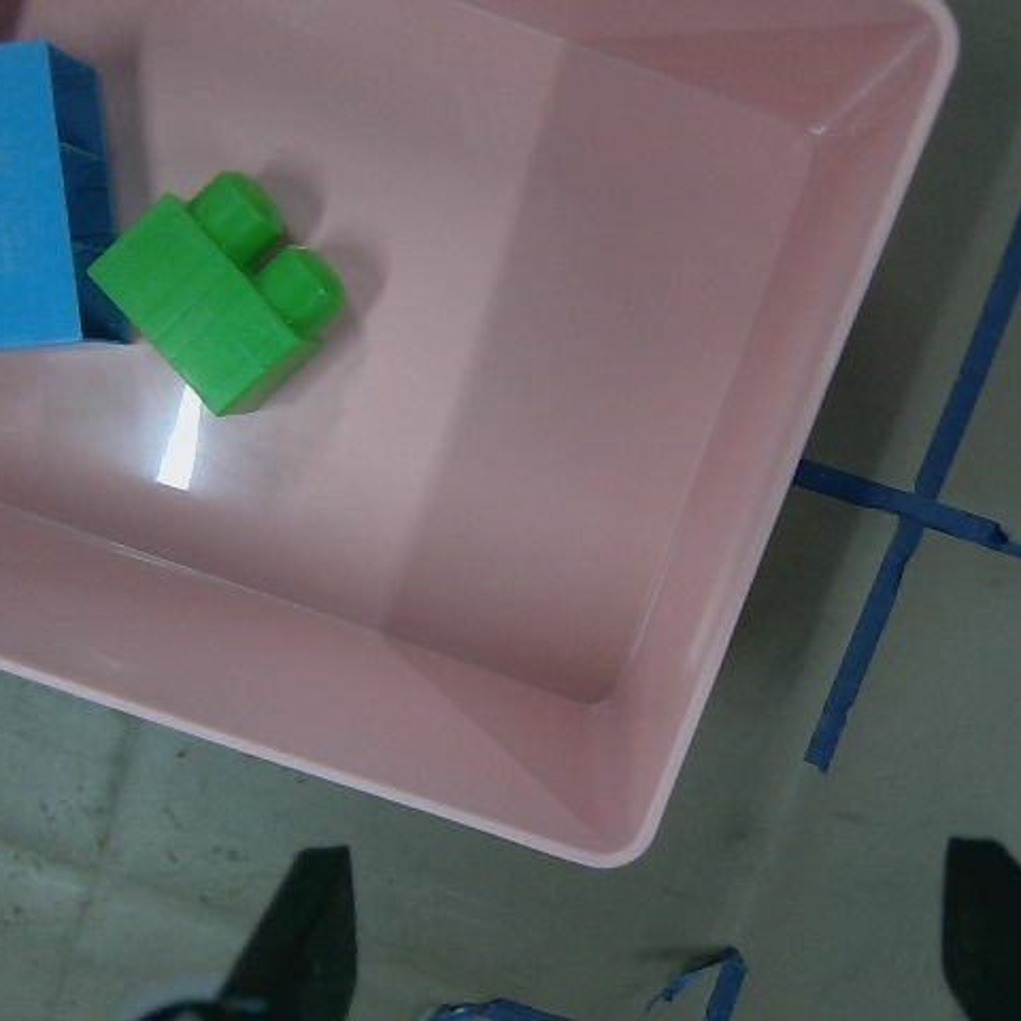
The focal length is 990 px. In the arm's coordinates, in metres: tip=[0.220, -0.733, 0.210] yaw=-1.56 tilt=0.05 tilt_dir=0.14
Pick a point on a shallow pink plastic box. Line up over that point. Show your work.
Shallow pink plastic box: pixel (441, 583)
Going straight down, the gripper lands at: (608, 634)
Offset right in the picture ≈ -0.061 m
Offset up in the picture ≈ 0.021 m
Picture right, in the arm's axes = (cos(yaw), sin(yaw)) = (cos(-1.56), sin(-1.56)) = (0.011, -1.000)
Picture up, in the arm's axes = (-sin(yaw), cos(yaw)) = (1.000, 0.011)
Move = offset right × picture right + offset up × picture up = -0.061 × (0.011, -1.000) + 0.021 × (1.000, 0.011) = (0.020, 0.061) m
New position = tip + move = (0.220, -0.733) + (0.020, 0.061) = (0.240, -0.672) m
Distance to move = √(0.020² + 0.061²) = 0.064 m
Lined up before the move (within 0.02 m)? 0.064 ≥ 0.02, so no
